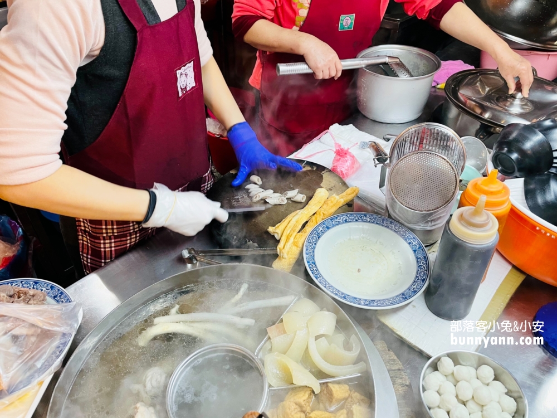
> Can you tell if the blue-rimmed plate seen at [367, 260] is closer to the camera than the plastic squeeze bottle seen at [461, 261]? Reply YES or NO.
NO.
> Quick one: depth of point [534, 204]? Use cm.
92.6
> What depth does the camera see point [297, 285] at? Use cm.
88.4
> Tell me the distance between the blue-rimmed plate seen at [367, 260] and point [525, 350]. Use cm.
31.2
